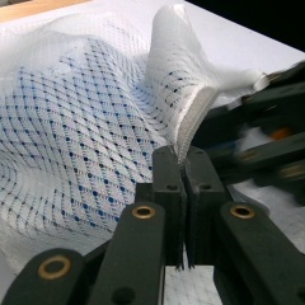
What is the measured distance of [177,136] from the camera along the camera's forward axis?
4.41 inches

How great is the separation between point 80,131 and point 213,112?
0.251 feet

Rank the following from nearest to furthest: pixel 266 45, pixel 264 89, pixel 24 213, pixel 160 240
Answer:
pixel 160 240, pixel 24 213, pixel 264 89, pixel 266 45

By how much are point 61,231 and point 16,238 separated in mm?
26

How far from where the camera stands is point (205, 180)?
81mm

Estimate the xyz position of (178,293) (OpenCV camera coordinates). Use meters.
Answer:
(0.014, 0.079, 0.154)

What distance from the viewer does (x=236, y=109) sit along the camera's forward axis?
15.2cm

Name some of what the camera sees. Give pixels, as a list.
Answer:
- mesh bag [70, 127]

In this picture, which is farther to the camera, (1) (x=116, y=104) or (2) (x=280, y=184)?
(1) (x=116, y=104)

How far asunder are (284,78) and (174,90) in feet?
0.237

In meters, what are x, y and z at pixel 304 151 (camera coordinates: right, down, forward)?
(0.058, 0.000, 0.105)

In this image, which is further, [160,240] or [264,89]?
[264,89]

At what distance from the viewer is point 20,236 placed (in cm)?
13.4

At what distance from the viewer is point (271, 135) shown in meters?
0.156

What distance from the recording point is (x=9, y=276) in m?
0.154

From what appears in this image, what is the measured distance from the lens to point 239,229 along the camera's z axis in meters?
0.063

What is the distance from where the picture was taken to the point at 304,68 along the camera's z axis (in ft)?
0.508
